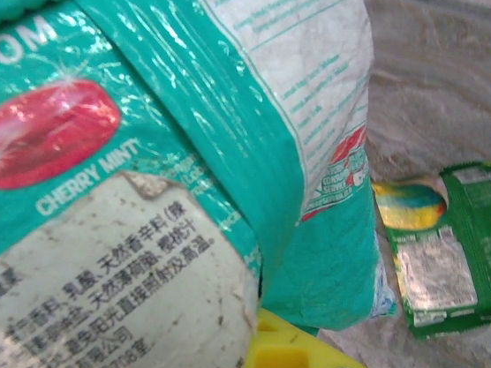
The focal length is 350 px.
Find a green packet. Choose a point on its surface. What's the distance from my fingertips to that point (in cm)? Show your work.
Where the fingertips would meet: pixel (225, 331), depth ≈ 9.3 cm
Green packet: pixel (441, 253), depth ≈ 32.6 cm
Forward = object depth - fingertip depth = 32.6 - 9.3 = 23.3 cm
Right of the fingertips ≈ 20.9 cm
Down from the fingertips ≈ 1.5 cm
Straight-line distance = √(forward² + right² + down²) = √(23.3² + 20.9² + 1.5²) = 31.3 cm
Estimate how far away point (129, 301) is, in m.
0.047
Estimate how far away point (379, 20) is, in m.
0.423
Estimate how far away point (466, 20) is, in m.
0.418
